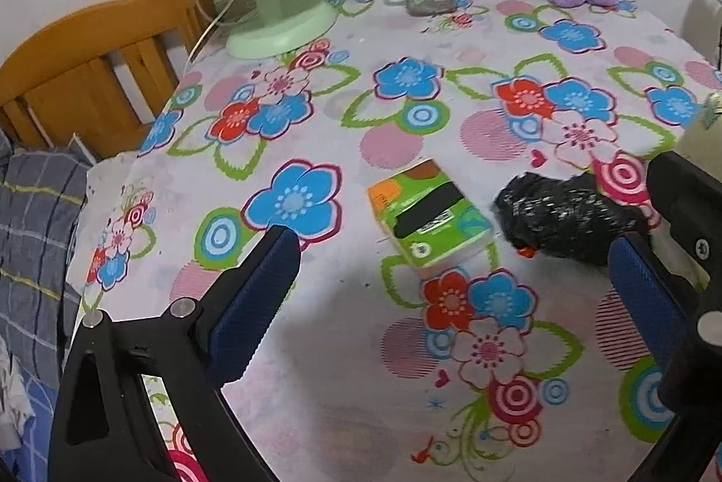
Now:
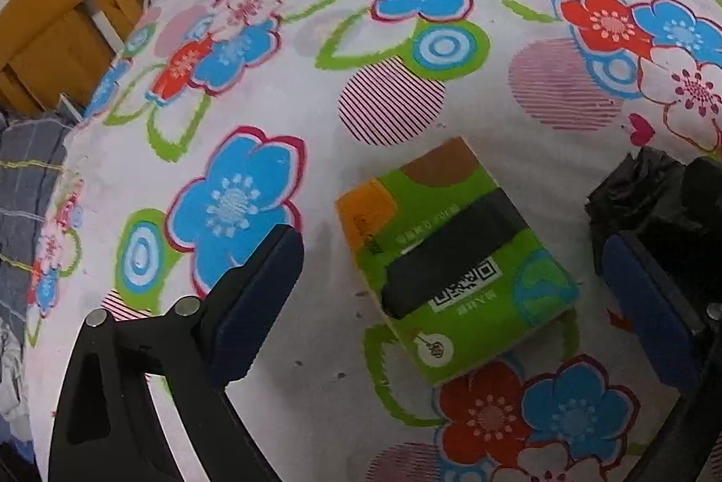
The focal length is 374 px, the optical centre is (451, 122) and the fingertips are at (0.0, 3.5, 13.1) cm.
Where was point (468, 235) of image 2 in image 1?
[437, 200]
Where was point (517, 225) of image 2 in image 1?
[459, 194]
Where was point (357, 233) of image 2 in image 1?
[381, 202]
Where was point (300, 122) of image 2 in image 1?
[336, 157]
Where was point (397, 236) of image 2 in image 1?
[401, 202]
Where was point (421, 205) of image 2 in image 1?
[413, 188]
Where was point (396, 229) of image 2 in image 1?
[401, 199]
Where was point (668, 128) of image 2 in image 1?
[556, 157]
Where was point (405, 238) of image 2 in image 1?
[405, 203]
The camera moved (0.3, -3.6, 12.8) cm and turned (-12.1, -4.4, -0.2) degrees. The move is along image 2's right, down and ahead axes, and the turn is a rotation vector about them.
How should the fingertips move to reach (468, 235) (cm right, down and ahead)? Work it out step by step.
Match in image 1: (437, 200)
Lens distortion: small
With the camera's turn undone = (437, 200) rotated by (12.1, 4.4, 0.2) degrees = (466, 120)
Disparity in y = 120 - 235 = -115 px
Pixels from centre = 120 - 122 = -2 px
Depth = (focal length × move down - pixels from centre × move ahead) / disparity = (374 × (-3.6) - (-2) × 12.8) / (-115) = (-1346.4 - (-25.6)) / (-115) = -1320.8 / (-115) = 11.5 cm
Right of the camera = (x - centre x) × depth / focal length = (468 - 451) × 11.5 / 374 = 0.5 cm
Down from the camera = (y - centre y) × depth / focal length = (235 - 122) × 11.5 / 374 = 3.5 cm
Offset = (right, down, depth) - fingertips = (0.5, 3.5, 11.5) - (0.0, 3.5, 13.1) = (0.5, 0.0, -1.6) cm
Would closing now pinch that exact spot? yes
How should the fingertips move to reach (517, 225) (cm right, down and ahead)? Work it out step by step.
Match in image 1: (459, 194)
Lens distortion: small
With the camera's turn undone = (459, 194) rotated by (12.1, 4.4, 0.2) degrees = (487, 114)
Disparity in y = 114 - 225 = -111 px
Pixels from centre = 114 - 122 = -8 px
Depth = (focal length × move down - pixels from centre × move ahead) / disparity = (374 × (-3.6) - (-8) × 12.8) / (-111) = (-1346.4 - (-102.4)) / (-111) = -1244 / (-111) = 11.2 cm
Right of the camera = (x - centre x) × depth / focal length = (517 - 451) × 11.2 / 374 = 2.0 cm
Down from the camera = (y - centre y) × depth / focal length = (225 - 122) × 11.2 / 374 = 3.1 cm
Offset = (right, down, depth) - fingertips = (2.0, 3.1, 11.2) - (0.0, 3.5, 13.1) = (2.0, -0.4, -1.9) cm
Would closing now pinch that exact spot? maybe
